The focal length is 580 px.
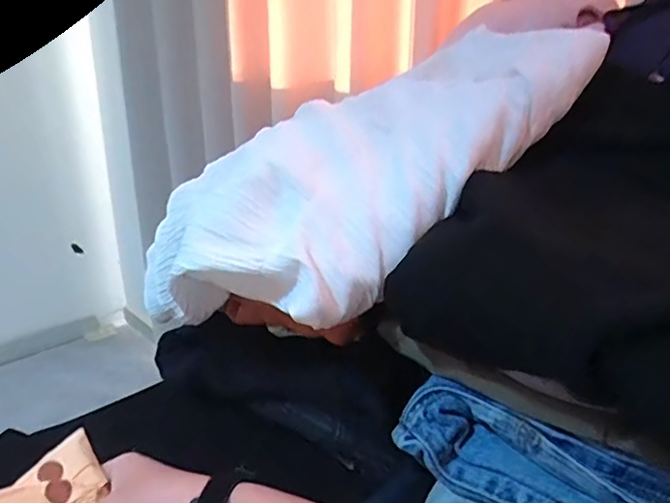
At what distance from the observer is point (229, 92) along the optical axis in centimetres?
109.6

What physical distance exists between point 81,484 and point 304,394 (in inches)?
7.56

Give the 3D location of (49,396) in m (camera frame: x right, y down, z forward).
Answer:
(-0.977, 0.496, 1.990)

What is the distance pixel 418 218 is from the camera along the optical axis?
16.71 inches

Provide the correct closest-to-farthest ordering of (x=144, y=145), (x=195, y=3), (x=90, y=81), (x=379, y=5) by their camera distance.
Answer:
1. (x=379, y=5)
2. (x=195, y=3)
3. (x=144, y=145)
4. (x=90, y=81)

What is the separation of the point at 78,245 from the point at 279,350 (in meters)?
1.759

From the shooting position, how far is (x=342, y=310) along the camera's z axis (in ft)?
1.340

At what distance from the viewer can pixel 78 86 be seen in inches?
72.85

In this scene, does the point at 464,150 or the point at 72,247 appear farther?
the point at 72,247

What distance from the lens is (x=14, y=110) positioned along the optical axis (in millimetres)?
1863

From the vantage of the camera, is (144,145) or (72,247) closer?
(144,145)

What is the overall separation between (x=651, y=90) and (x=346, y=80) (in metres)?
0.468

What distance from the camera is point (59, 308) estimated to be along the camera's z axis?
6.886ft

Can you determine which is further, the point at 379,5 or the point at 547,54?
the point at 379,5

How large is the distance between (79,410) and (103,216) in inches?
27.06

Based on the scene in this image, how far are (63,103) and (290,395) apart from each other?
168.6 centimetres

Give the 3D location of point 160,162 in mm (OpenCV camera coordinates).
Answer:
(-410, -208, 1361)

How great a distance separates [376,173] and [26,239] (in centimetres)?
192.8

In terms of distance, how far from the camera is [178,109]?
124.9 centimetres

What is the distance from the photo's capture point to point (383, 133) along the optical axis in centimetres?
47.6

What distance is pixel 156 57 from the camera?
1.240m

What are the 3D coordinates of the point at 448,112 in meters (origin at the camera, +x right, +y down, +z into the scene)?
(0.092, -0.112, 0.468)

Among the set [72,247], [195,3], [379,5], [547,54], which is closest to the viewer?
[547,54]
